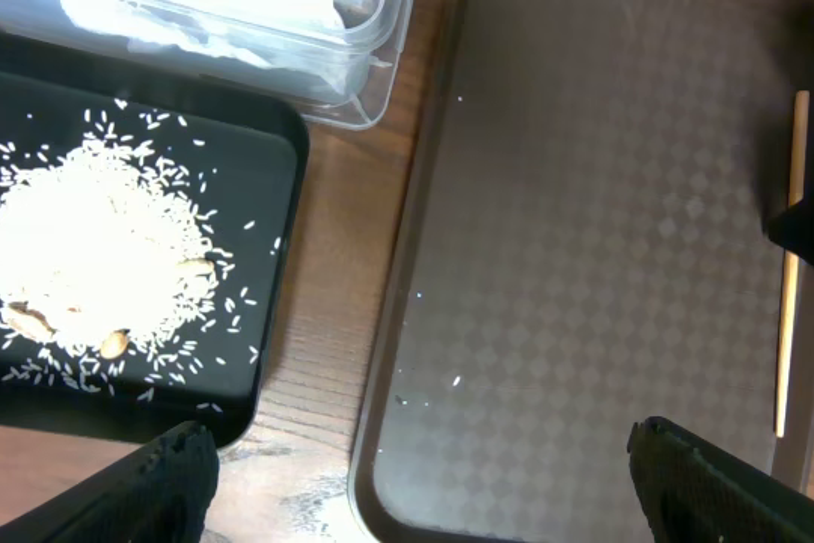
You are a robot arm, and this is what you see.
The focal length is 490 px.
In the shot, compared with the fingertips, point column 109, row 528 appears lower.
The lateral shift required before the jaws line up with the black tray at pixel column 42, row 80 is 21.1 centimeters to the left.
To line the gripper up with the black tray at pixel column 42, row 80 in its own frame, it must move 4.9 centimeters up.
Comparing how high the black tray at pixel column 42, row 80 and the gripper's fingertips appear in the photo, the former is higher.
